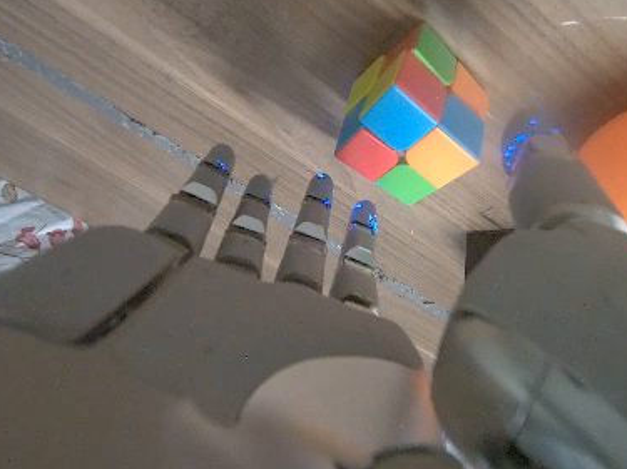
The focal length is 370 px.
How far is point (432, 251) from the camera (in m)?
0.30
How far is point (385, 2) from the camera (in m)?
0.17
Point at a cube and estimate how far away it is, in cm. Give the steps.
Position in the image: (402, 182)
Edge pixels: (389, 172), (422, 198)
Span in the image = √((422 - 389)² + (198 - 172)²) = 42 px
True span ≈ 2.0 cm
Depth = focal length · true span / span in the image = 370 · 2.0 / 42 = 17.6 cm
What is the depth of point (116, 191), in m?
0.38
